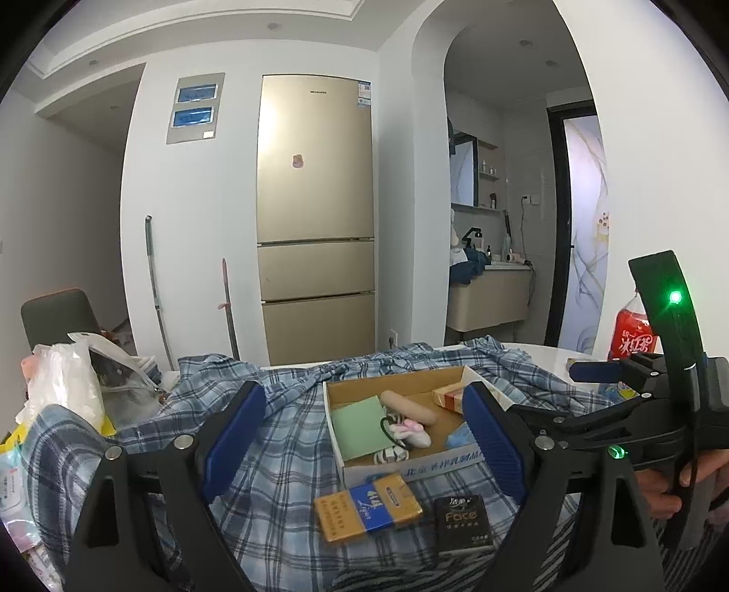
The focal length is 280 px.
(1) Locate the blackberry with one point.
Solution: I can't see the blackberry here.
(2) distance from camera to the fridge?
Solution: around 1.15m
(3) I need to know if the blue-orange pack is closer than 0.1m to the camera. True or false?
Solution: false
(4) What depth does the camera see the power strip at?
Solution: I don't see the power strip anywhere in the frame.
